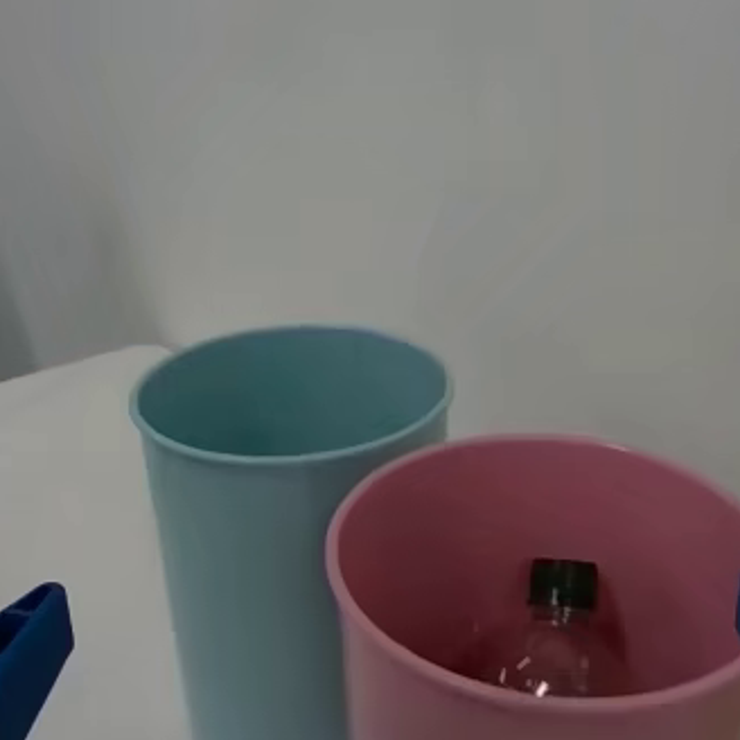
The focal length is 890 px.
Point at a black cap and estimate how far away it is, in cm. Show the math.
Location: (544, 580)
Edge pixels: (531, 581), (597, 585)
Span in pixels = √((597 - 531)² + (585 - 581)²) = 66 px
Physical span ≈ 2.8 cm
Distance = focal length × physical span / span in pixels = 890 × 2.8 / 66 = 37.8 cm
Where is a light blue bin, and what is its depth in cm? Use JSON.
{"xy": [249, 465], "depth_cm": 38.2}
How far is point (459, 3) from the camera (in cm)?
57.2
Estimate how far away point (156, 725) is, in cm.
52.7
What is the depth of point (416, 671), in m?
0.267
